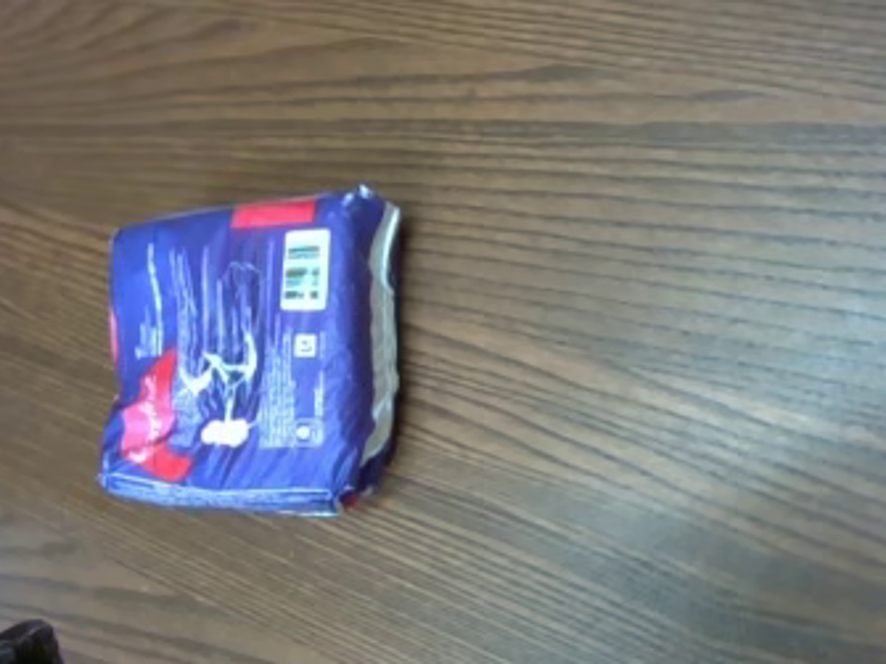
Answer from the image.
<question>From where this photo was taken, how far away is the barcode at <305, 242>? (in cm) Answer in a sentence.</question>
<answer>From the viewpoint of this photo, the barcode at <305, 242> is 34.1 centimetres away.</answer>
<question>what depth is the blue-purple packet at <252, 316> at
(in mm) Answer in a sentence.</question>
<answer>The camera sees the blue-purple packet at <252, 316> at a depth of 344 millimetres.</answer>
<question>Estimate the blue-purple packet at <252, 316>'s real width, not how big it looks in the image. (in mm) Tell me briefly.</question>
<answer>The width of the blue-purple packet at <252, 316> is 121 millimetres.</answer>
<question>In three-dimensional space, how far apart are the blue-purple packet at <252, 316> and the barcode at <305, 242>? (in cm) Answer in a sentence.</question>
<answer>The barcode at <305, 242> lies at a distance from the blue-purple packet at <252, 316> of about 3.7 centimetres.</answer>
